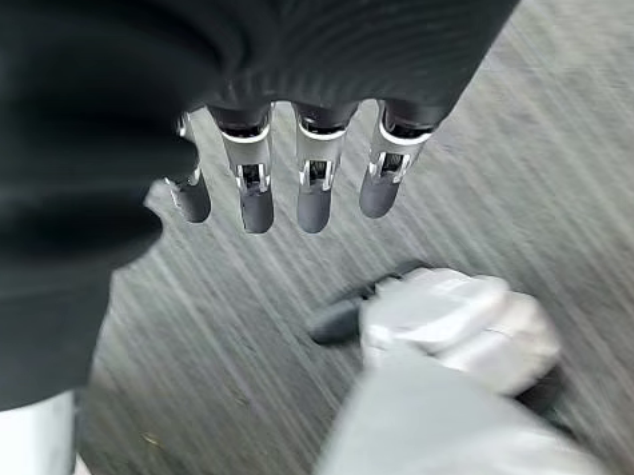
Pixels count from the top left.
**Question:** the depth at point (58,403) in millimeters? Number only.
**Answer:** 62

**Question:** For this image, determine the depth of point (174,220). In millimeters, please. Number only.
**Answer:** 661

**Question:** From this vantage point, how far off is point (242,154) in millimeters? Number only.
**Answer:** 153

**Question:** How far back from the lens is point (263,291) in millimeters? Number only.
**Answer:** 638

**Question:** Estimate how far point (242,154) lies from point (597,415) in the physical scene. In millimeters, please. Number only.
**Answer:** 632

**Question:** What's the depth of point (458,56) in this frame in millimeters? Number only.
**Answer:** 88

**Question:** How far does point (597,415) lie from the point of view of this shot in millimeters? Number only.
**Answer:** 570

